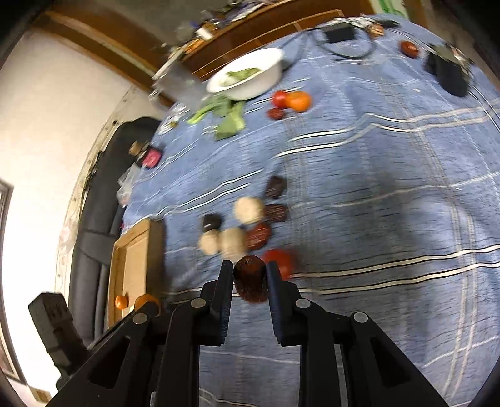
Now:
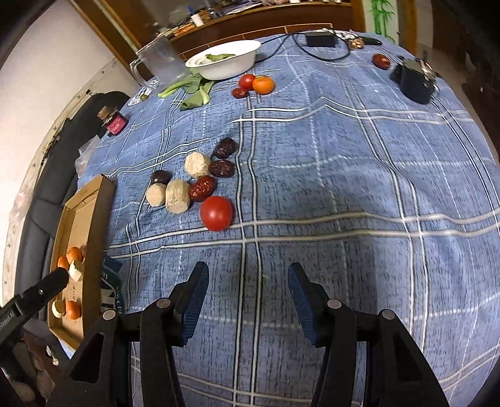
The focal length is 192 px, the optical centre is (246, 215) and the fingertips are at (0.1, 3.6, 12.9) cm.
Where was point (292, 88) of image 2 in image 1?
[330, 103]
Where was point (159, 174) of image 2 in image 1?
[209, 219]
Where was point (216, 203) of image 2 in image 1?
[276, 255]
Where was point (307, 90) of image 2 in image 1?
[346, 104]
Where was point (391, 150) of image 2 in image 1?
[446, 169]
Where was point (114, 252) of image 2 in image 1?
[174, 299]
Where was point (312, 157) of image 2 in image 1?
[370, 191]
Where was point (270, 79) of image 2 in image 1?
[304, 94]
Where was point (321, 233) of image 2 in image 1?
[382, 281]
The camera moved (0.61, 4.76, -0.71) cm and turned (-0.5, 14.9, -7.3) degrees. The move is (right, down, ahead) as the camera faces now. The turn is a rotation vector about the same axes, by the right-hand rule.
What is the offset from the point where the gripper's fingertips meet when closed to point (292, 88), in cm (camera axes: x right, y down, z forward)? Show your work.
Match in image 1: (330, 103)
Lens distortion: too large to triangulate
Estimated depth ≈ 22.5 cm
Right of the camera ≈ 6.5 cm
Down from the camera ≈ -18.1 cm
From the fingertips = (right, down, depth) − fingertips = (6.5, -18.1, 22.5) − (0.1, 3.6, 12.9) = (6.4, -21.7, 9.6) cm
Between the fingers? no
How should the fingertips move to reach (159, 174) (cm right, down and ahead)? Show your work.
Match in image 1: (209, 219)
Lens distortion: too large to triangulate
Estimated depth ≈ 22.9 cm
Right of the camera ≈ -11.5 cm
Down from the camera ≈ -5.4 cm
From the fingertips = (right, down, depth) − fingertips = (-11.5, -5.4, 22.9) − (0.1, 3.6, 12.9) = (-11.6, -9.0, 10.0) cm
Between the fingers? no
